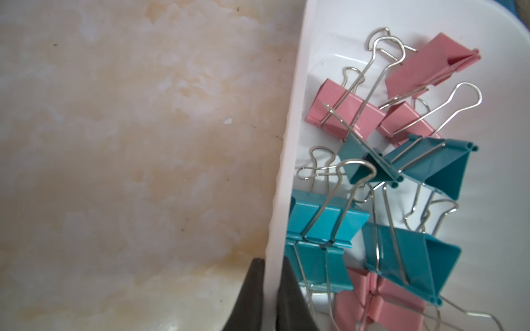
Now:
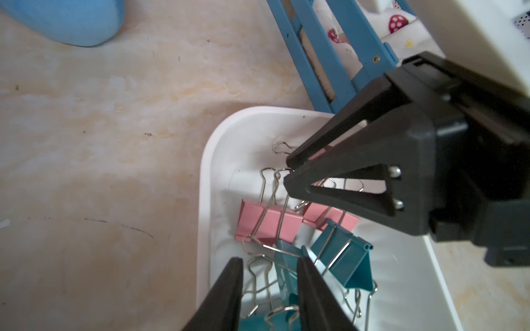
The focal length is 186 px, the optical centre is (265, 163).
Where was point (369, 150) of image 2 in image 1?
moved
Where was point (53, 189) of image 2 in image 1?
[258, 100]
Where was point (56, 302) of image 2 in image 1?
[257, 190]
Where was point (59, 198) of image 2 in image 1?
[261, 109]
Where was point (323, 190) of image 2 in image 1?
moved
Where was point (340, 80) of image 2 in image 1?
out of view
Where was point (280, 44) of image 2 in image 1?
out of view
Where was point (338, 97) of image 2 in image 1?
out of view
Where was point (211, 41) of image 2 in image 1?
out of view
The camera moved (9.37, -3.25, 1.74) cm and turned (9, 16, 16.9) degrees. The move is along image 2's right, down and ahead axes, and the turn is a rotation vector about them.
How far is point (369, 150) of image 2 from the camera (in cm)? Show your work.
Match in image 1: it moved, so can't triangulate
Depth ~ 8.6 cm
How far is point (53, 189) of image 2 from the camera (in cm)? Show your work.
Match in image 1: (258, 100)
Lens distortion: small
Corrected for the turn = (258, 100) rotated by (-9, -16, -16.9) degrees = (191, 141)
Shift in x = 191 - 53 = 138 px
Pixels from centre = 191 - 265 = -74 px
Depth = (focal length * move right - pixels from centre * move ahead) / shift = (186 * 9.37 - (-74) * 1.74) / 138 = (1742.82 - (-128.76)) / 138 = 1871.58 / 138 = 13.6 cm
